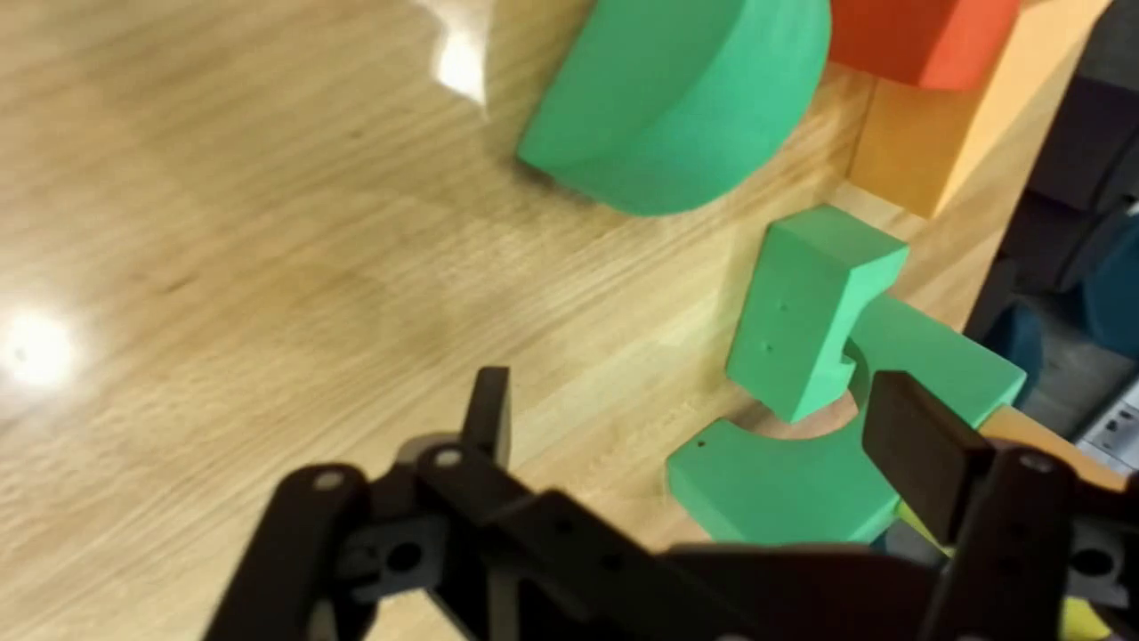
Figure out the length of the small green notched block @ (800, 312).

8.3 cm

What gripper opening do I need for the small green notched block @ (800, 312)?

4.1 cm

Between the green arch block @ (782, 489) and the green half-round @ (686, 97), what's closest to the camera?

The green half-round

Find the real distance, not the image one, between the small green notched block @ (800, 312) and the green arch block @ (782, 489).

8.1 cm

